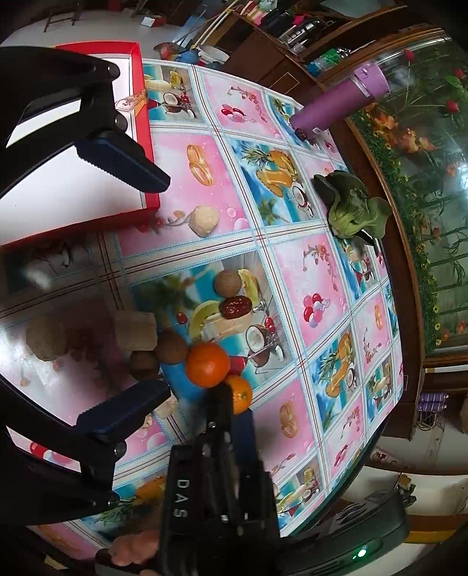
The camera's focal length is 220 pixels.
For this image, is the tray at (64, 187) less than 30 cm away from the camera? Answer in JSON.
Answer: {"answer": true}
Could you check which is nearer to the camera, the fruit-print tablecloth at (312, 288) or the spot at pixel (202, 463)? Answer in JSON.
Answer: {"answer": "spot at pixel (202, 463)"}
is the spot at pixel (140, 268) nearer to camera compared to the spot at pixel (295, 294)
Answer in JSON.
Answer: {"answer": true}
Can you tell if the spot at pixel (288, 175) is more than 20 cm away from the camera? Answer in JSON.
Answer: {"answer": true}
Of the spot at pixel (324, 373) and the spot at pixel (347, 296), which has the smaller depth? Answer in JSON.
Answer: {"answer": "spot at pixel (324, 373)"}
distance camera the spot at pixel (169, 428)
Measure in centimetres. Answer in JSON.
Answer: {"answer_cm": 14.0}
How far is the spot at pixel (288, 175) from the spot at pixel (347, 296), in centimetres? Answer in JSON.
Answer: {"answer_cm": 20.1}
